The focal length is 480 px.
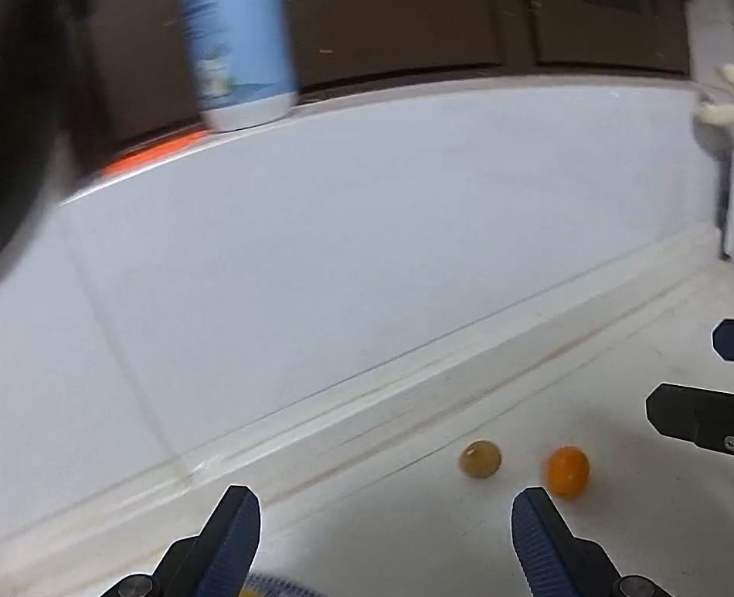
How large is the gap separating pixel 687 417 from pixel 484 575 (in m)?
0.175

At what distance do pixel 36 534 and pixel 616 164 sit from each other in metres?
0.577

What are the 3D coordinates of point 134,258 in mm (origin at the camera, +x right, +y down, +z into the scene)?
(-129, -26, 242)

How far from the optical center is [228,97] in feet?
0.824

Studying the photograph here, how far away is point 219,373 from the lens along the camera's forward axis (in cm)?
28.8

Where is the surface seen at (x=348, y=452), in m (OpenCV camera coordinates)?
(-0.015, 0.113, 0.338)

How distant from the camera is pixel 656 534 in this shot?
0.743 feet

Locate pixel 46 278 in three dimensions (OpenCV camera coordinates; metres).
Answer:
(-0.176, -0.018, 0.219)

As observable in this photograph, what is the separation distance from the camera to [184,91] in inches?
11.07

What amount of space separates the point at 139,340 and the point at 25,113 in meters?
0.147

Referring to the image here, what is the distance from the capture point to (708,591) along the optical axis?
0.179 m

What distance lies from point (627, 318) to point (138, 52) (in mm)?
500

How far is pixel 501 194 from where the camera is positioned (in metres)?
0.347

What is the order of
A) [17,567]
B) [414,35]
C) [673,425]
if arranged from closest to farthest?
1. [673,425]
2. [17,567]
3. [414,35]

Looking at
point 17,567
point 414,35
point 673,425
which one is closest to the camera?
point 673,425

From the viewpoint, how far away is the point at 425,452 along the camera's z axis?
13.37 inches

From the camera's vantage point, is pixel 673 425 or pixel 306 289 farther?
pixel 306 289

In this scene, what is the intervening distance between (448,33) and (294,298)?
0.847ft

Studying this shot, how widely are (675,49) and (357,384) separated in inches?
24.36

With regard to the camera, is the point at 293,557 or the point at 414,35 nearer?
the point at 293,557

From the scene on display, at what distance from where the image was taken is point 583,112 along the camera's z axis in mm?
359

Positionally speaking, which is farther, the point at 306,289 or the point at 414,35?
the point at 414,35

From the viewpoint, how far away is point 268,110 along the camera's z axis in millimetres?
262
